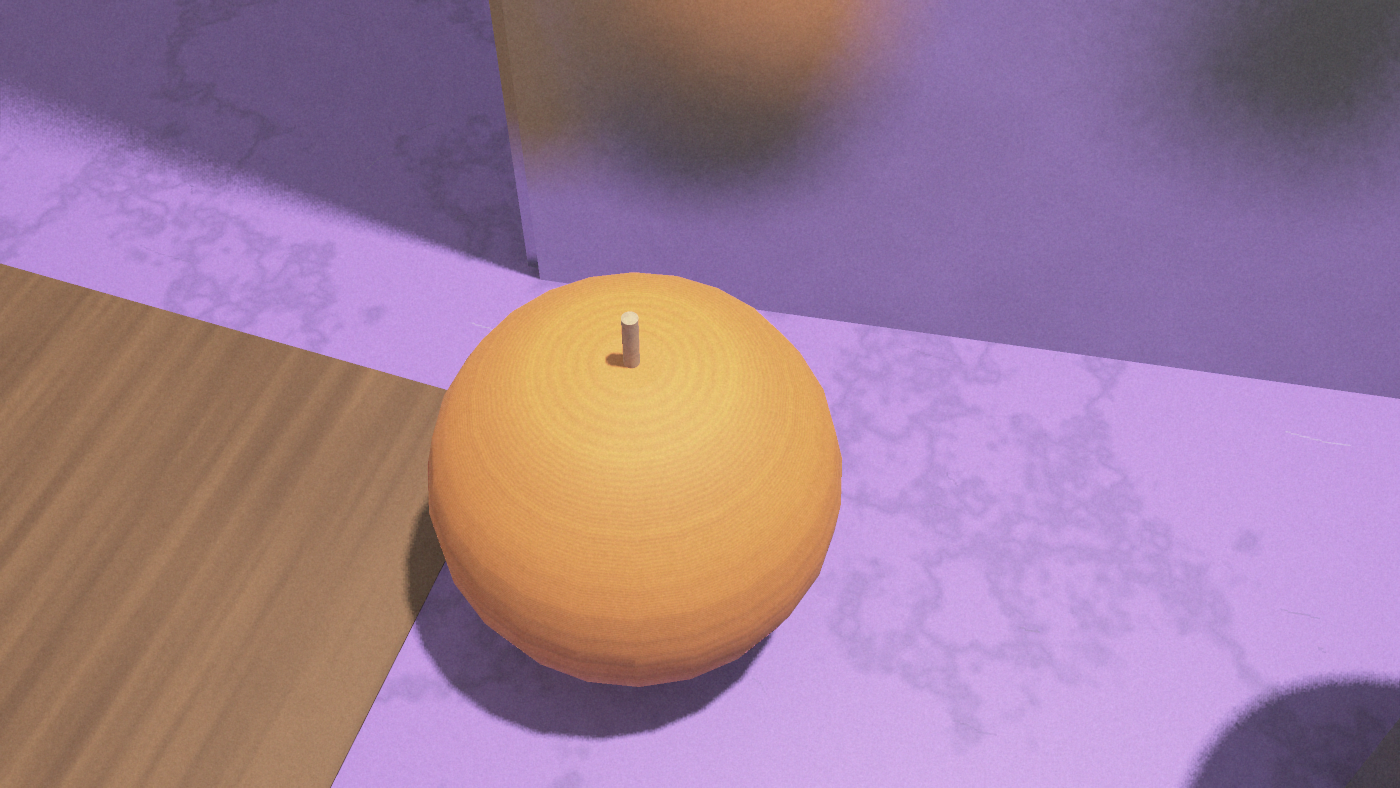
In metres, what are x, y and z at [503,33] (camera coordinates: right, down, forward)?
(-0.037, -0.067, 0.216)

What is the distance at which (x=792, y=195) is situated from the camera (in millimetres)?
232

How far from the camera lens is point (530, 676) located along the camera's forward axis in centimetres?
21.0

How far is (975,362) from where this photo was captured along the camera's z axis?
0.835 feet

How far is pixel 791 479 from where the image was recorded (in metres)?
0.173

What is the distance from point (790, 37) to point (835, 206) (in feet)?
0.134

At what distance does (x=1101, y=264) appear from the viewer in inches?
9.19

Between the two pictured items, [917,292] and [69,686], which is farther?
[917,292]

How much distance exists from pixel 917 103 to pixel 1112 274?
0.059 metres

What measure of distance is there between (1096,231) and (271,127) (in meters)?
0.202

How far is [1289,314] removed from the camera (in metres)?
0.236

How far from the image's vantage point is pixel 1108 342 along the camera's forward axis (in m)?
0.252

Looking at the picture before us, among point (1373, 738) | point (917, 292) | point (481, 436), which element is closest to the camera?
point (481, 436)

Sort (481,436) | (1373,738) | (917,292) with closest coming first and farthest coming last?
1. (481,436)
2. (1373,738)
3. (917,292)

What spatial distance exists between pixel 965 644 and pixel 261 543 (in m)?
0.136

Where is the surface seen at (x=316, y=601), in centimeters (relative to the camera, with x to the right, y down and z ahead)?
(-7.2, 3.9, 21.7)

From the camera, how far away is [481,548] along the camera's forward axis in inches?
6.79

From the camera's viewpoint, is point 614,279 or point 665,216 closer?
point 614,279

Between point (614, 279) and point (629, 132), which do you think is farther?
point (629, 132)

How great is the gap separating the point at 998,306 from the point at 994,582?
2.41 inches

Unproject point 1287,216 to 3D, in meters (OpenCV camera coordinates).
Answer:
(0.110, -0.033, 0.216)

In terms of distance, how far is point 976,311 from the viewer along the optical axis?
25.1cm

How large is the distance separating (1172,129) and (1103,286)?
4.2 cm
